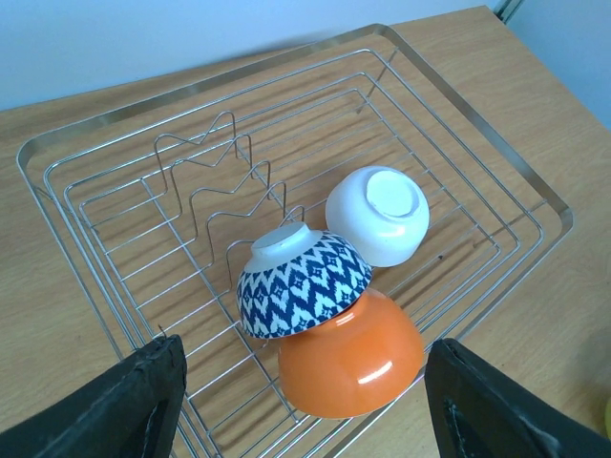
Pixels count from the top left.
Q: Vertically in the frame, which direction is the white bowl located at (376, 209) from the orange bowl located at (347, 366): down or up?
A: up
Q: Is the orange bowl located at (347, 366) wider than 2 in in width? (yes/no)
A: yes
